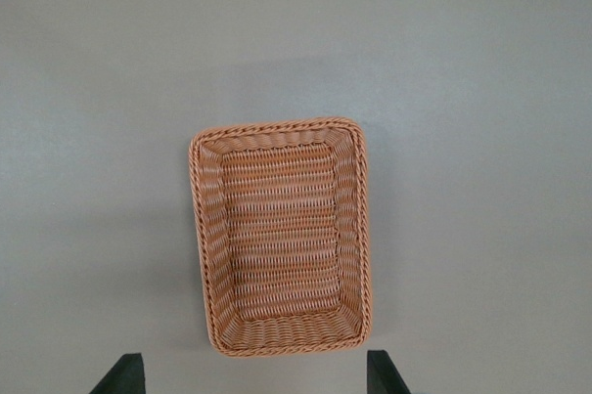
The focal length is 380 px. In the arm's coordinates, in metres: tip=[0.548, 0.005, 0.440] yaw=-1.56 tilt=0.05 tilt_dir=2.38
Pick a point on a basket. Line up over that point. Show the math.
Basket: at (209, 238)
Spot straight below the gripper: (281, 216)
Error right in the picture: about -0.104 m
Error up in the picture: about -0.025 m
Picture right, in the arm's axes = (cos(yaw), sin(yaw)) = (cos(-1.56), sin(-1.56)) = (0.011, -1.000)
Picture up, in the arm's axes = (-sin(yaw), cos(yaw)) = (1.000, 0.011)
Move = error right * picture right + error up * picture up = -0.104 * (0.011, -1.000) + (-0.025) * (1.000, 0.011) = (-0.026, 0.104) m
Target = tip + move = (0.548, 0.005) + (-0.026, 0.104) = (0.522, 0.109) m
Distance to move = sqrt((-0.026)^2 + 0.104^2) = 0.107 m
Lined up to begin with (within 0.02 m)? 0.107 >= 0.02, so no
